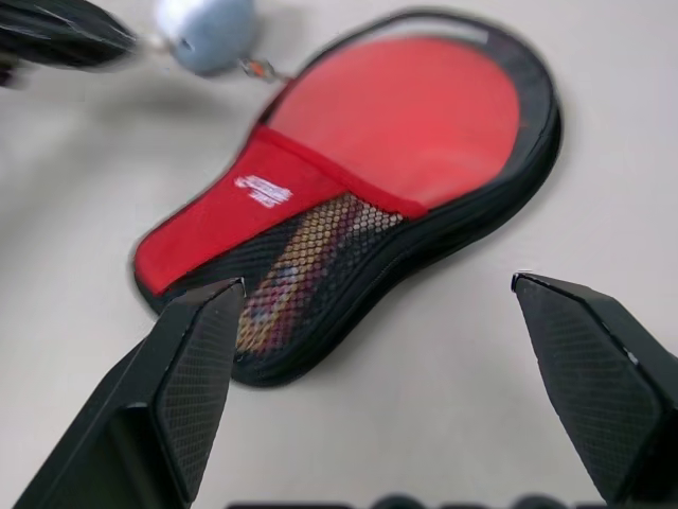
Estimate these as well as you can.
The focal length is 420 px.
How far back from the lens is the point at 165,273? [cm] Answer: The camera is 21.8 cm from the point at 165,273.
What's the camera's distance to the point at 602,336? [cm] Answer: It's about 7.0 cm away.
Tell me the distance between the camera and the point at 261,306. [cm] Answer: That's 19.7 cm.
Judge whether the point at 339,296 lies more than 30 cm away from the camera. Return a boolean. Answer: false
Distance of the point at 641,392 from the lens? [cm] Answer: About 6.1 cm.
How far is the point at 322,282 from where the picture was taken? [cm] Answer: The point at 322,282 sits about 19.7 cm away.
